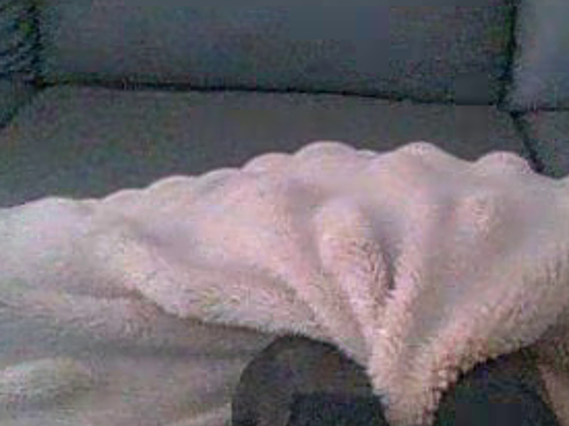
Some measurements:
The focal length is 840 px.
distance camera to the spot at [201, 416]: 10.7 cm
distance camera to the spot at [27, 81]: 99.4 cm
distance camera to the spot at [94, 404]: 11.2 cm
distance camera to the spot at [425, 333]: 8.4 cm
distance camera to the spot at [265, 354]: 9.6 cm
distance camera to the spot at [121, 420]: 11.0 cm
